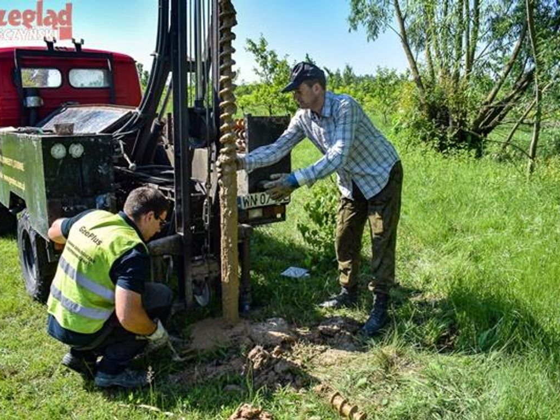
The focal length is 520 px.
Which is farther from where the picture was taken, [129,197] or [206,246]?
[206,246]

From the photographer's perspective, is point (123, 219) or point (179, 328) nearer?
point (123, 219)

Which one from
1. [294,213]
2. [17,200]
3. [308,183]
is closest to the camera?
[308,183]

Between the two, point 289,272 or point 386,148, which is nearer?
point 386,148

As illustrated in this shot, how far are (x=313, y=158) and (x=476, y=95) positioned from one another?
3.78m

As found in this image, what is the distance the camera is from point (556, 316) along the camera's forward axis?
3442 mm

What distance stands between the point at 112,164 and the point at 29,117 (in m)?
2.62

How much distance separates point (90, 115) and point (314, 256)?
259 cm

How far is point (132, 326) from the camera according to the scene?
9.05ft

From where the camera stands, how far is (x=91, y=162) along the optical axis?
3.63 metres

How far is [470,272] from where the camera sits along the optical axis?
4295mm

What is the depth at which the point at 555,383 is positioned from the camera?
2809 mm

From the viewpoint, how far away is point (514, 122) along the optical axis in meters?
10.5

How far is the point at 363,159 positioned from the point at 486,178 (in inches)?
191

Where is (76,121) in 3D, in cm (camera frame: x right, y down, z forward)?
(-203, -88, 518)

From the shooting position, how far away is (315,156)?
1261cm

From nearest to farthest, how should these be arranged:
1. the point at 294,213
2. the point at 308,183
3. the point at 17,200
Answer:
the point at 308,183
the point at 17,200
the point at 294,213

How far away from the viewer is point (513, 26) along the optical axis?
10194mm

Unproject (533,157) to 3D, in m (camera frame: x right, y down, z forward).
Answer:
(4.15, -0.86, 8.47)

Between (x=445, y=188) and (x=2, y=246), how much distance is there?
5.68m

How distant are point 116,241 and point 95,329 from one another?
0.55m

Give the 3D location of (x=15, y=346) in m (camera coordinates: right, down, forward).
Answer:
(-1.84, 0.95, 3.61)

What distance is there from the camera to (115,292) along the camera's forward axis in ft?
9.17
